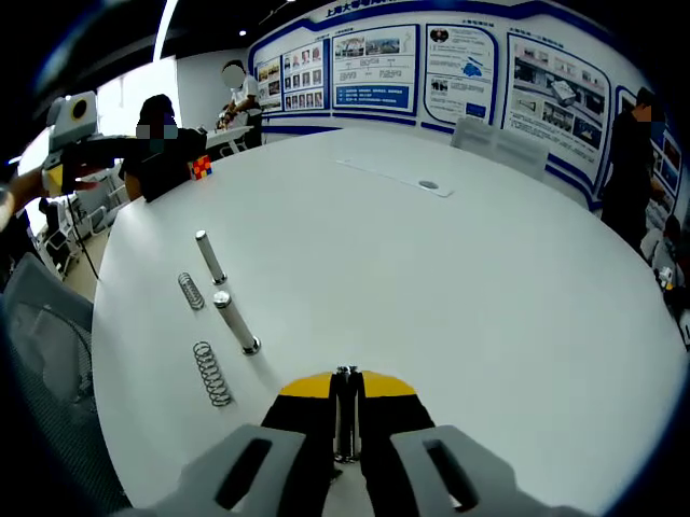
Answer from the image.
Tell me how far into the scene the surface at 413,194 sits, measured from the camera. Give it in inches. The depth is 14.4 inches.
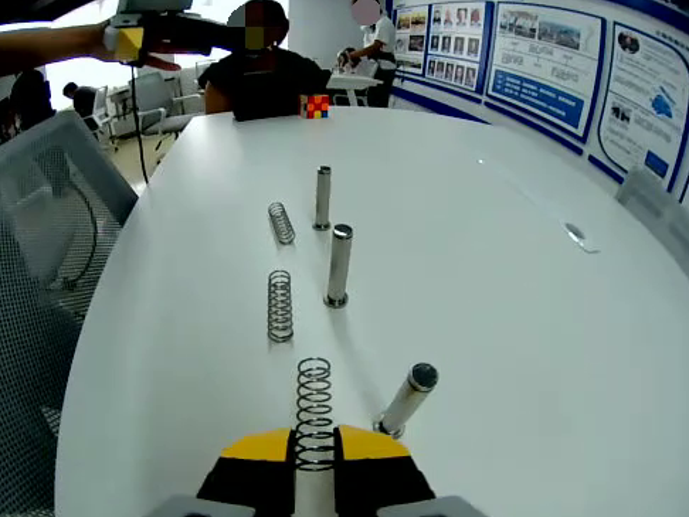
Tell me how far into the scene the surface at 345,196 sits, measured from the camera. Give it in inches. The depth is 13.1 inches.
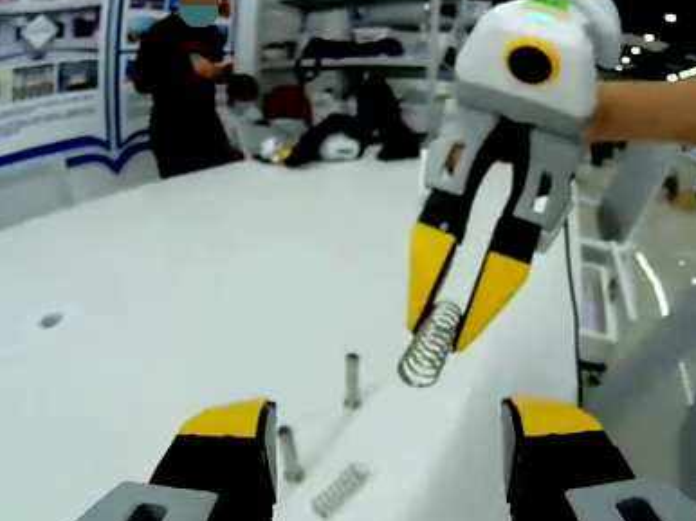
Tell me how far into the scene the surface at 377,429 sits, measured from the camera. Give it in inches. The depth is 12.2 inches.
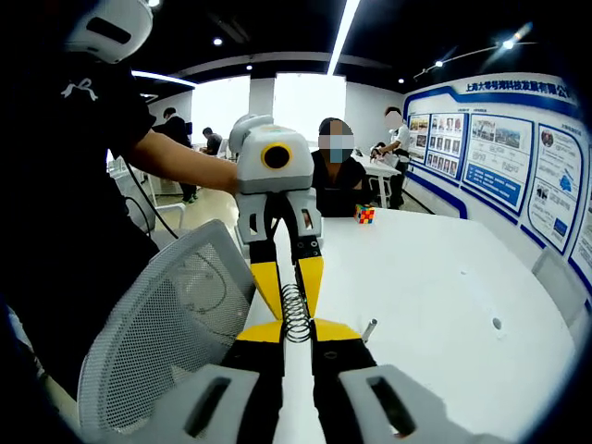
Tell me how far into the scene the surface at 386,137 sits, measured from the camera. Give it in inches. The depth is 158.7 inches.
